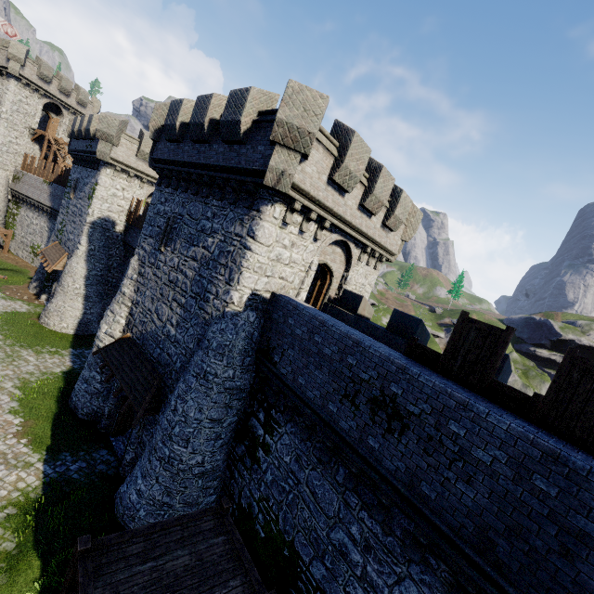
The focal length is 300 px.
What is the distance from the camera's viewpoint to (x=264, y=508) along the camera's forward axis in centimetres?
1042

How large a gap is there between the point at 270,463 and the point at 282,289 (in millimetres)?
6520

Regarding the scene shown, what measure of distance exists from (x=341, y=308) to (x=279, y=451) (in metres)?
6.91

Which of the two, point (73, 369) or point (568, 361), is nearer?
point (568, 361)

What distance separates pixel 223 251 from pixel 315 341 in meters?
5.14

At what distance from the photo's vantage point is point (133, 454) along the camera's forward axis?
13547 mm

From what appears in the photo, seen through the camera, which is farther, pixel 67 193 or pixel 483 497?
pixel 67 193

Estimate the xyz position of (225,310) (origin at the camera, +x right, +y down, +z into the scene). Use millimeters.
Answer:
(-2635, 499, 11023)

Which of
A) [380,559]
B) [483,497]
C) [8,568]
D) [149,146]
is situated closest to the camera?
[483,497]

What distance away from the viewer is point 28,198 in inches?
1414

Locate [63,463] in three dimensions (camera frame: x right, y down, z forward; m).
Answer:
(-10.27, 7.33, 13.06)

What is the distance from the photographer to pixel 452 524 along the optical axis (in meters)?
5.86

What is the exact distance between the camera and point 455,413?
622 cm

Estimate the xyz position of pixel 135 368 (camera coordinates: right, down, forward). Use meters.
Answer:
(-7.48, 3.28, 13.72)

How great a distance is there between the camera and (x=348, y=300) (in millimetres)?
14391

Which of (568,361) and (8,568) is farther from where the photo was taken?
(8,568)

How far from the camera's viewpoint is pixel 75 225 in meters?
25.1

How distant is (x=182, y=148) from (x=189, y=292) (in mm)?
6961

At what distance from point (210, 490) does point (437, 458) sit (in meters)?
9.32

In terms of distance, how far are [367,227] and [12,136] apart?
4654cm

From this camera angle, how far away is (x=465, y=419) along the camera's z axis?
6.07 metres

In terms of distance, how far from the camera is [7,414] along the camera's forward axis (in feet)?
47.7

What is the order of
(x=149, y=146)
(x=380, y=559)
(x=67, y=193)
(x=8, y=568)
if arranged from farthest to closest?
(x=67, y=193) → (x=149, y=146) → (x=8, y=568) → (x=380, y=559)
